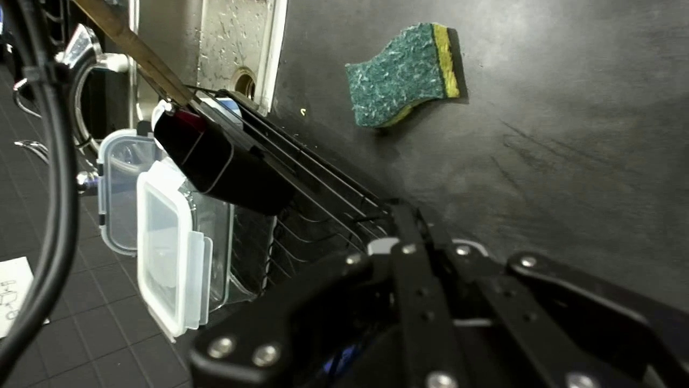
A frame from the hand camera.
What's the black utensil holder's width? (Unit: cm)
=> 5.4
What's your best estimate of how long the black utensil holder is? (Unit: cm)
=> 17.7
In terms of distance to the camera, which is greater: the black utensil holder or the wooden handle?
=> black utensil holder
